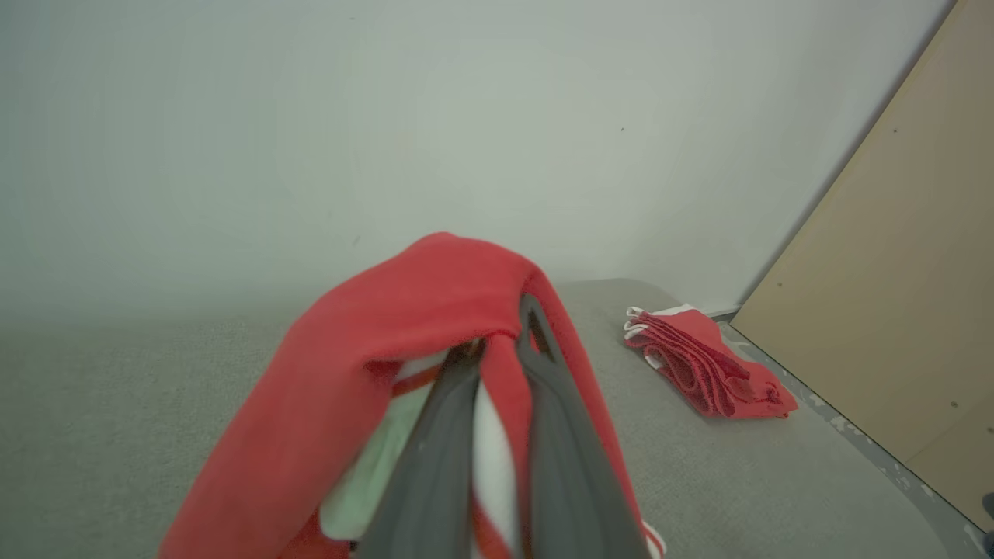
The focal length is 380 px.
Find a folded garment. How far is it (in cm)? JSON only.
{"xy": [700, 364], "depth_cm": 38.2}
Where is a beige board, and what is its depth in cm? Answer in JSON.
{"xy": [915, 271], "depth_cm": 88.1}
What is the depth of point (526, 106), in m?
0.495
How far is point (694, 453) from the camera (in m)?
0.338
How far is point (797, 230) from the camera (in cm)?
116.6
